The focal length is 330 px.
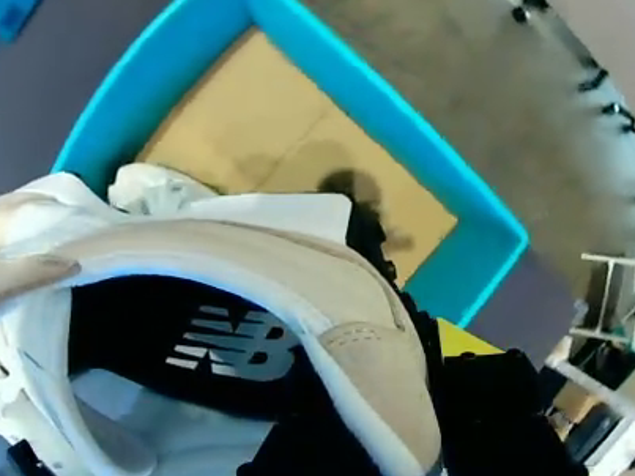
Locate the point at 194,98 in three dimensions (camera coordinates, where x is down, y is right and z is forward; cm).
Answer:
(-15.3, -15.4, 34.9)

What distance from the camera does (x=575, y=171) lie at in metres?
1.161

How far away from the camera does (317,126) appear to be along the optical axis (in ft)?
1.181

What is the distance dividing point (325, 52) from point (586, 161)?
156.1cm

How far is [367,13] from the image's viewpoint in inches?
40.39

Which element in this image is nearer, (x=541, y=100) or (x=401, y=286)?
(x=401, y=286)

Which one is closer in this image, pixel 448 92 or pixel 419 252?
pixel 419 252

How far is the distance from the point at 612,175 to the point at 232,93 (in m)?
1.790

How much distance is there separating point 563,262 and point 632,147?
32.73 inches

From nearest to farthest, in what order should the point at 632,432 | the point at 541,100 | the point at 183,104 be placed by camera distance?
the point at 183,104
the point at 632,432
the point at 541,100

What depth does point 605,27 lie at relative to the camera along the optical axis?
773mm

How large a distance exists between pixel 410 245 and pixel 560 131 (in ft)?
4.223

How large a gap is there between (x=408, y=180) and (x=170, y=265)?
1.083ft

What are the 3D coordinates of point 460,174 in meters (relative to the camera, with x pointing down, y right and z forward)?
(-0.051, 0.114, 0.244)

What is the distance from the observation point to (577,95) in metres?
1.088

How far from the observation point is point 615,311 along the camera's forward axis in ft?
4.370

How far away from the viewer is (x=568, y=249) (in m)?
1.235

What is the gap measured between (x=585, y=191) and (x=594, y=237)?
0.261 m

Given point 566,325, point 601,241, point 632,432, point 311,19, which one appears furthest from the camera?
point 601,241

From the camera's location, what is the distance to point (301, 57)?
30.5 centimetres

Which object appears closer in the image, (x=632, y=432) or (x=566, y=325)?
(x=566, y=325)

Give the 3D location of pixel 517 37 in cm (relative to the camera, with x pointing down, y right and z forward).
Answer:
(-87.0, 81.2, 103.9)

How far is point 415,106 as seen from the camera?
3.593 feet
